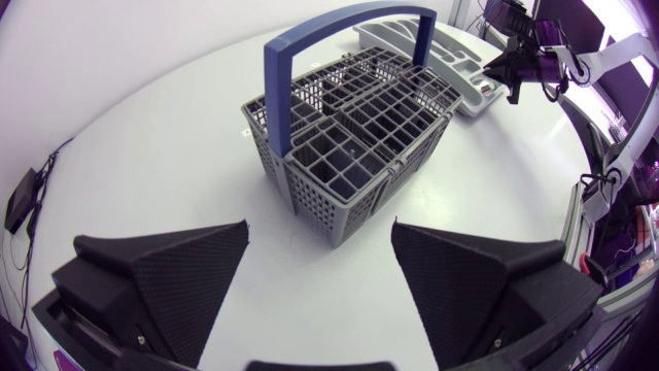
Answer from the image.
Operator: How far off is point (x=269, y=90) from point (x=192, y=122) (cm)? Roughly is fine. Digits only.
Robot: 32
Operator: is the camera less than 10cm away from point (x=344, y=290)
Robot: No
Operator: how far is it point (x=439, y=173) to point (x=210, y=48)
Measure in cm. Roughly is fine. Digits only.
Robot: 64
Operator: Compute the depth of point (x=192, y=122) in camera coordinates. Measure in cm. Roughly is fine. Digits only.
Robot: 38
Operator: At what distance from the camera does point (x=407, y=131) appear (cm)? Roughly is fine. Digits only.
Robot: 21
